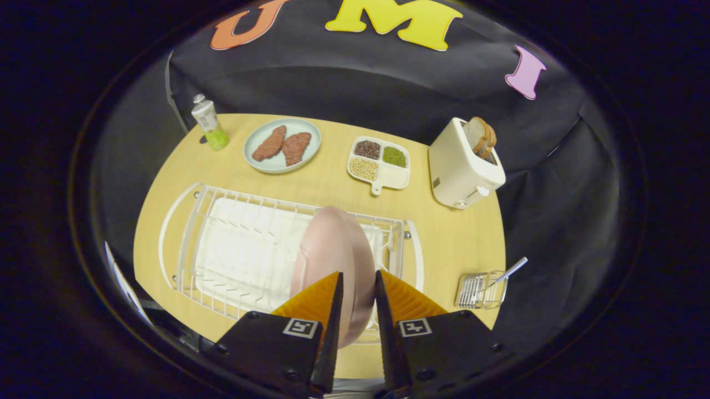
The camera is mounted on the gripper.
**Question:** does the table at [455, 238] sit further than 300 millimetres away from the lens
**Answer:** yes

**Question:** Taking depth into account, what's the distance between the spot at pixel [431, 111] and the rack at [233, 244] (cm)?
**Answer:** roughly 70.4 centimetres

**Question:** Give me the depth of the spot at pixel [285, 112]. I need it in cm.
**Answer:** roughly 52.6 centimetres

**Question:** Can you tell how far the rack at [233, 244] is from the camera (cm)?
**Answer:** roughly 28.6 centimetres

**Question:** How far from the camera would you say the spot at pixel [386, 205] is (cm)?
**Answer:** roughly 41.9 centimetres

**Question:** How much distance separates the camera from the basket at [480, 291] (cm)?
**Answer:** roughly 28.4 centimetres

